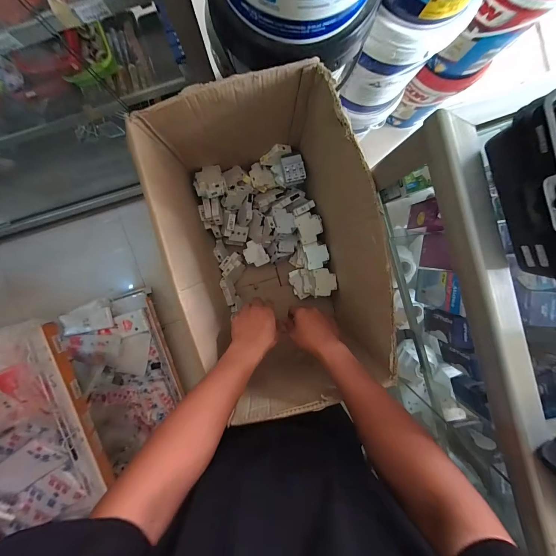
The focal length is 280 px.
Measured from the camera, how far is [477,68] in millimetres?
954

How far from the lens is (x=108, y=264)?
1738 mm

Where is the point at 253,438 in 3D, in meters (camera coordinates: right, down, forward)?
(-0.036, 0.238, 0.408)

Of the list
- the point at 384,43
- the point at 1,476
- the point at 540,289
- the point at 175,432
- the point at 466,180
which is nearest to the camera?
the point at 466,180

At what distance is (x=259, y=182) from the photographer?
0.789 meters

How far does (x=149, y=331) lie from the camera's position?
120.8cm

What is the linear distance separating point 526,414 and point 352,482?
201mm

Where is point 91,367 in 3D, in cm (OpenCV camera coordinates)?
(-83.0, 40.0, 122.6)

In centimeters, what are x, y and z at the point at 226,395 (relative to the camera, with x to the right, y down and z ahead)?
(-7.4, 16.8, 39.5)

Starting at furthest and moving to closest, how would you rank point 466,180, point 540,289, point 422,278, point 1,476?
point 1,476 → point 422,278 → point 540,289 → point 466,180

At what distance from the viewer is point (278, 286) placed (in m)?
0.910

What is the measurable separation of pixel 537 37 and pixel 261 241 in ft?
5.971

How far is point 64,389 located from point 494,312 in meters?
0.976

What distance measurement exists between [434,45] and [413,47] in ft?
0.170

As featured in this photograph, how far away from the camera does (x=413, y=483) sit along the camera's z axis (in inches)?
11.59

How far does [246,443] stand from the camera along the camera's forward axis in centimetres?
39.3

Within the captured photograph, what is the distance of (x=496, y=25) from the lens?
2.441ft

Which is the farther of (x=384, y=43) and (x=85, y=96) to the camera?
(x=85, y=96)

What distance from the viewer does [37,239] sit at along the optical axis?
1.413 m

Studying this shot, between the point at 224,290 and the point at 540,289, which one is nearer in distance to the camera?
the point at 540,289

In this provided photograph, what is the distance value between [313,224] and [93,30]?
68.8 cm

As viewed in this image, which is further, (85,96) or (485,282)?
(85,96)

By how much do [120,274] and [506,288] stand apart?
6.488ft
